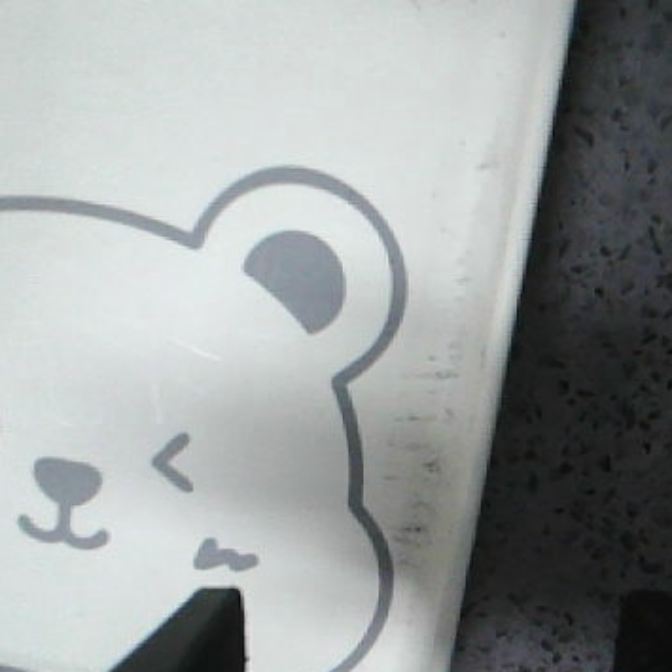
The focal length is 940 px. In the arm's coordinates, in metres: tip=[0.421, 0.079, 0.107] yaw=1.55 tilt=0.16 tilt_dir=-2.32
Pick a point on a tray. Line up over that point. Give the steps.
Tray: pixel (176, 269)
Spot straight below the gripper: (457, 554)
Error right in the picture ≈ -0.048 m
Error up in the picture ≈ 0.044 m
Picture right, in the arm's axes = (cos(yaw), sin(yaw)) = (cos(1.55), sin(1.55)) = (0.021, 1.000)
Picture up, in the arm's axes = (-sin(yaw), cos(yaw)) = (-1.000, 0.021)
Move = error right × picture right + error up × picture up = -0.048 × (0.021, 1.000) + 0.044 × (-1.000, 0.021) = (-0.045, -0.047) m
Target = tip + move = (0.421, 0.079) + (-0.045, -0.047) = (0.376, 0.032) m
Distance to move = √((-0.045)² + (-0.047)²) = 0.065 m
Already lined up (within 0.02 m)? 0.065 ≥ 0.02, so no
